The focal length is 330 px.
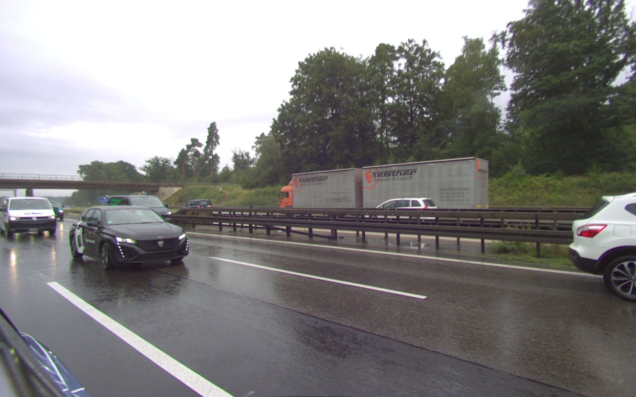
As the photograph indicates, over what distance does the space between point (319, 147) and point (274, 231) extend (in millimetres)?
39709

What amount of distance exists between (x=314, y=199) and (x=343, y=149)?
87.3 ft

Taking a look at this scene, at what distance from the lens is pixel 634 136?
36.1 m

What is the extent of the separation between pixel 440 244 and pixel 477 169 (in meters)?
11.2

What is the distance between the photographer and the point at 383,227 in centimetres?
1108

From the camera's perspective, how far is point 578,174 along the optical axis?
36.5 m

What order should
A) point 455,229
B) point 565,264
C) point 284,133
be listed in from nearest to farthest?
point 565,264
point 455,229
point 284,133

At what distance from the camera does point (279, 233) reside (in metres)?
16.2

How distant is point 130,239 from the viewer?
24.9 feet

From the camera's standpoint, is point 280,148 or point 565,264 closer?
point 565,264

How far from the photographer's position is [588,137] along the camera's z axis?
35536 millimetres

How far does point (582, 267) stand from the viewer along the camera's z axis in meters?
5.35

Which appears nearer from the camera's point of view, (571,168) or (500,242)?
(500,242)

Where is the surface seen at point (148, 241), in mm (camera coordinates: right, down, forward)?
(-3857, 1009, 7757)

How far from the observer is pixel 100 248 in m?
7.55

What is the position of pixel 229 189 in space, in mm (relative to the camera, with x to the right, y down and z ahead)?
(-19957, -1754, 78663)

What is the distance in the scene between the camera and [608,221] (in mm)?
5001

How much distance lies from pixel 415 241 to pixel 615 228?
22.8ft

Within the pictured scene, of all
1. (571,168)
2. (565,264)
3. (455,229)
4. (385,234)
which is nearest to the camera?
(565,264)

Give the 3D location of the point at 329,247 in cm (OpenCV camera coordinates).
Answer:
(55, 160, 1082)

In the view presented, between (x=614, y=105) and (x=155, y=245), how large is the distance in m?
38.7

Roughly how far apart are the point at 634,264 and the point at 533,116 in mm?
40784

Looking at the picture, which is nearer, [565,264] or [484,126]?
[565,264]
